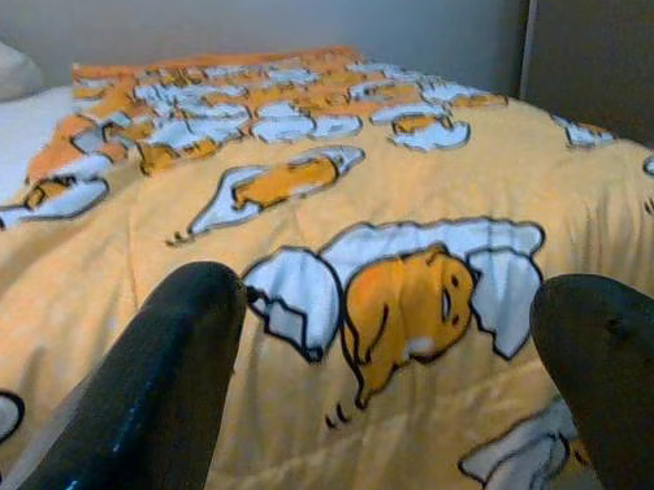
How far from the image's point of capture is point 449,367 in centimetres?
50.2

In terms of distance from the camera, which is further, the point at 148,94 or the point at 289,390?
the point at 148,94

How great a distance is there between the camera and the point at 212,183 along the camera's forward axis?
2.074 ft

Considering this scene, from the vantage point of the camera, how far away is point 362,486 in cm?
50.7

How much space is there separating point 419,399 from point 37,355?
0.330 metres

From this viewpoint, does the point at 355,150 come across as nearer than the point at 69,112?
Yes

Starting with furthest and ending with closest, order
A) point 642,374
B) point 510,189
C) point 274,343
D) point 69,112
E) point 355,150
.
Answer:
point 69,112, point 355,150, point 510,189, point 274,343, point 642,374

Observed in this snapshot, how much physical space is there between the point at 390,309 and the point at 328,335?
0.062m

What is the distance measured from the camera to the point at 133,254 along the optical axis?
0.505m

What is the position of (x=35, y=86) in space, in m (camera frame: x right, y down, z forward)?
(-0.675, -0.368, 1.255)

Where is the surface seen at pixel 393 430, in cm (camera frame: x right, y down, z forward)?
(6.3, 17.8, 50.2)

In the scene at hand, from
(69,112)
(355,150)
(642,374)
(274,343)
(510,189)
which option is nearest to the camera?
(642,374)

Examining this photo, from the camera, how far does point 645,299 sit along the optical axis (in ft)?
0.258

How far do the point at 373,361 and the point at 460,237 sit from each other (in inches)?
5.94

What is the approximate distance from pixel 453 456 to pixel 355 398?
13.0 cm

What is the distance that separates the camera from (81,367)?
0.423m

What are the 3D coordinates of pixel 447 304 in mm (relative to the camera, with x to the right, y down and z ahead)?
(114, 57, 492)

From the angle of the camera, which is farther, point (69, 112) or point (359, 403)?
point (69, 112)

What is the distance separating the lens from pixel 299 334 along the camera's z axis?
46.7cm

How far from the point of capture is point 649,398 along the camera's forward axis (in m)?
0.068

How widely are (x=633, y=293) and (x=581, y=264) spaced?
1.622ft

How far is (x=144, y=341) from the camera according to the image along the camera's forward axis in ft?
0.235

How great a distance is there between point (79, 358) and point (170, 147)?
0.419 m
